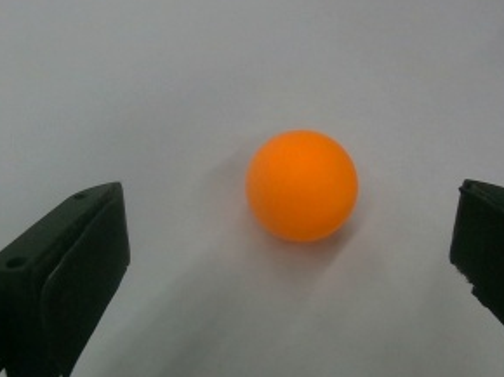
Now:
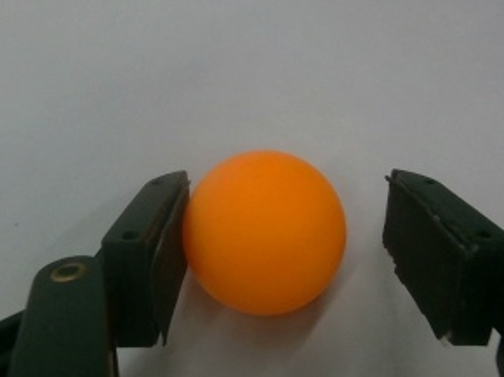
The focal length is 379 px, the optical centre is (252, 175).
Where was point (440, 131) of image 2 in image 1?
[433, 135]
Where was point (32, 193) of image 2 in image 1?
[130, 162]
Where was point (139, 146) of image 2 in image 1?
[205, 135]
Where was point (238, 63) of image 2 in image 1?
[278, 79]
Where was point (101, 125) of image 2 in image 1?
[177, 119]
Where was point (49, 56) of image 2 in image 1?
[137, 69]
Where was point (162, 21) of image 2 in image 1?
[220, 46]
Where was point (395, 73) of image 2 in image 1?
[399, 91]
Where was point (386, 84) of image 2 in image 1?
[392, 98]
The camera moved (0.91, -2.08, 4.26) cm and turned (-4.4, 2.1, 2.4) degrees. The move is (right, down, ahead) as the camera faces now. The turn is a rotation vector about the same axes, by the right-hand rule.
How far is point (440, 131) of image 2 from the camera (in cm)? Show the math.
Same point in image 1: (433, 135)
Lens distortion: small
With the camera's turn undone = (433, 135) rotated by (4.4, -2.1, -2.4) degrees = (416, 99)
Parallax in y = 99 - 131 = -32 px
Pixels from centre = 99 - 175 = -76 px
Depth = (focal length × move down - pixels from centre × move ahead) / parallax = (379 × (-2.08) - (-76) × 4.26) / (-32) = (-788.32 - (-323.76)) / (-32) = -464.56 / (-32) = 14.5 cm
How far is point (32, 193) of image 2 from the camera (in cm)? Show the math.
Same point in image 1: (130, 162)
Lens distortion: small
With the camera's turn undone = (130, 162) rotated by (4.4, -2.1, -2.4) degrees = (113, 138)
Parallax in x = 113 - 32 = 81 px
Pixels from centre = 113 - 252 = -139 px
Depth = (focal length × move right - pixels from centre × move ahead) / parallax = (379 × 0.91 - (-139) × 4.26) / 81 = (344.89 - (-592.14)) / 81 = 937.03 / 81 = 11.6 cm
